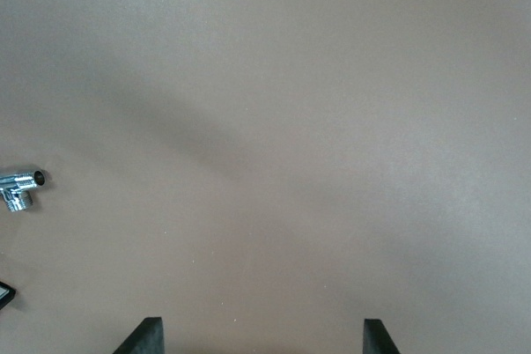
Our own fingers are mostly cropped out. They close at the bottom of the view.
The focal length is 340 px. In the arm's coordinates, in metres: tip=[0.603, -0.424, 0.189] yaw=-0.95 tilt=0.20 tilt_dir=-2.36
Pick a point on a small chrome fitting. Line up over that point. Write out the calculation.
Small chrome fitting: at (22, 188)
Spot straight below the gripper: (267, 215)
Offset right in the image ~ -0.231 m
Offset up in the image ~ 0.038 m
Image right, in the arm's axes = (cos(yaw), sin(yaw)) = (cos(-0.95), sin(-0.95)) = (0.582, -0.813)
Image up, in the arm's axes = (-sin(yaw), cos(yaw)) = (0.813, 0.582)
Move = offset right * image right + offset up * image up = -0.231 * (0.582, -0.813) + 0.038 * (0.813, 0.582) = (-0.104, 0.210) m
New position = tip + move = (0.603, -0.424) + (-0.104, 0.210) = (0.499, -0.214) m
Length of the move = sqrt((-0.104)**2 + 0.210**2) = 0.234 m
Already lined up (within 0.02 m)? 0.234 >= 0.02, so no
